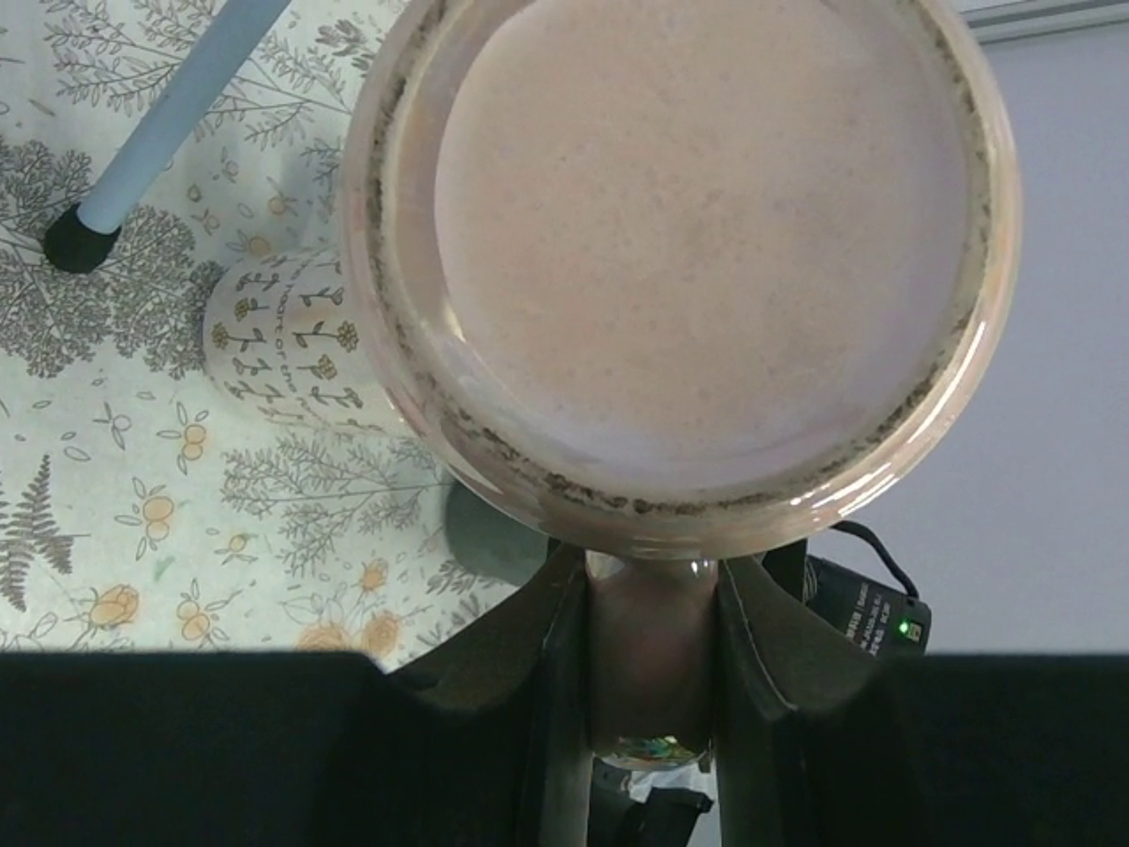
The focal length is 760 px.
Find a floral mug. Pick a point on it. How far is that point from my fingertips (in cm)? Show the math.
Where the fingertips would meet: at (657, 527), depth ≈ 14.9 cm
Floral mug: at (288, 362), depth ≈ 31.6 cm
Forward = object depth − fingertip depth = 31.6 − 14.9 = 16.7 cm
Right of the fingertips ≈ -15.7 cm
Down from the fingertips ≈ -4.8 cm
Distance = √(forward² + right² + down²) = √(16.7² + (-15.7)² + (-4.8)²) = 23.4 cm
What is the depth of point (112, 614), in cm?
32.3
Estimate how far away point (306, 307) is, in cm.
30.8
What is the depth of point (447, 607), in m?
0.503
